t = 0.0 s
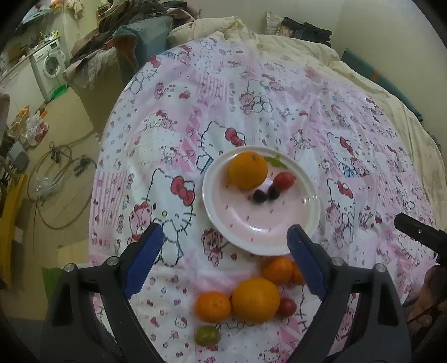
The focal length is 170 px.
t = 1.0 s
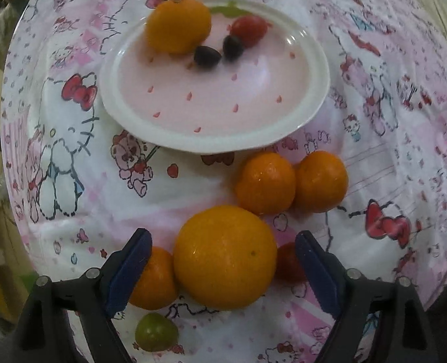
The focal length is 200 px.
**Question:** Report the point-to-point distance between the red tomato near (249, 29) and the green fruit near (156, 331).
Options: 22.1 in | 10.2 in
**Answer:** 10.2 in

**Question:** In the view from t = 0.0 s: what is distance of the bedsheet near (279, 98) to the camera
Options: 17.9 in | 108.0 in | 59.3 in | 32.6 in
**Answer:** 17.9 in

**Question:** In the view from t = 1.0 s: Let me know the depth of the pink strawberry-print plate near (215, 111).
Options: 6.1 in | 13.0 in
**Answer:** 6.1 in

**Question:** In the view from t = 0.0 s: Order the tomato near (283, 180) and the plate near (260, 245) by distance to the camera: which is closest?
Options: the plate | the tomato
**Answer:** the plate

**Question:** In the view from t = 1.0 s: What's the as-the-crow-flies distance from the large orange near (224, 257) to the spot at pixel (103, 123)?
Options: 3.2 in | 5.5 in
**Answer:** 5.5 in

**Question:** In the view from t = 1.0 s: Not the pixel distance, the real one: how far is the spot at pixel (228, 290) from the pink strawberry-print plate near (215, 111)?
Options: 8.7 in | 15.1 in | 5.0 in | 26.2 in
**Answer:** 5.0 in

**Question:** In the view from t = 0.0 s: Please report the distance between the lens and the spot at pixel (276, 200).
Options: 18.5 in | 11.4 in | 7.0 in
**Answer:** 11.4 in

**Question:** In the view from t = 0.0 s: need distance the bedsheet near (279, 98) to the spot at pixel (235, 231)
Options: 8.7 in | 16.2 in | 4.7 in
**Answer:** 16.2 in

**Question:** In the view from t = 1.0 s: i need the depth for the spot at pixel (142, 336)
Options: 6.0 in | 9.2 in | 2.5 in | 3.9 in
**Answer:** 3.9 in

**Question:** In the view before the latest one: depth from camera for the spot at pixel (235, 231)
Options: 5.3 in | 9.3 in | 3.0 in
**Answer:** 9.3 in

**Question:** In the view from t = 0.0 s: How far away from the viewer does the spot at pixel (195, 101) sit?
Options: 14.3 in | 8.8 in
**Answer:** 14.3 in

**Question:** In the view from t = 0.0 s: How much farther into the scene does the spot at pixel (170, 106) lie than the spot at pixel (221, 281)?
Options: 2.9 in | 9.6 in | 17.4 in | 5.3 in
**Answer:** 5.3 in

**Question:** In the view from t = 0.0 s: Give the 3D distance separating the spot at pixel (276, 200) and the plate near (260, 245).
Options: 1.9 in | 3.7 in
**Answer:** 3.7 in

